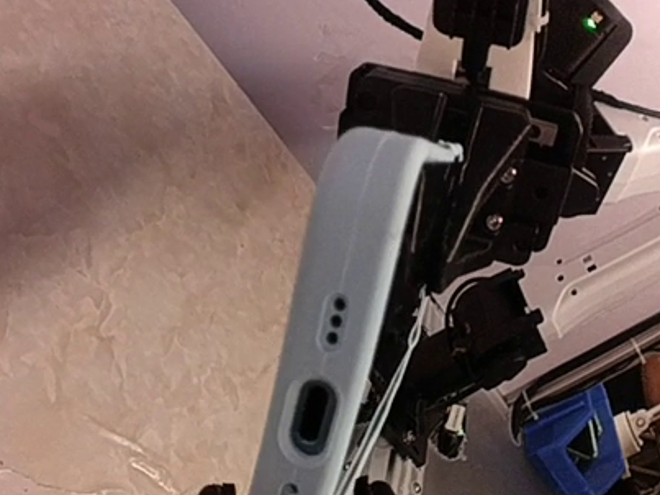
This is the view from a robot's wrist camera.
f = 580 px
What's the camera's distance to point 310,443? The depth of point 310,443 is 2.9 inches.
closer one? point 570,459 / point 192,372 Between point 192,372 and point 570,459, the nearer to the camera turns out to be point 192,372.
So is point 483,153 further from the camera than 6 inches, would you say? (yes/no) Yes
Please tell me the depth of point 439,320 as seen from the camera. Point 439,320 appears at a camera distance of 29.3 inches.
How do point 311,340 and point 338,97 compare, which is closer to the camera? Comparing point 311,340 with point 338,97, the nearer to the camera is point 311,340.
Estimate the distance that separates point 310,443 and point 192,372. Point 310,443 and point 192,372 are 11.2 inches apart.
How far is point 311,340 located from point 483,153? From point 311,340 to point 483,153 it is 5.7 inches.
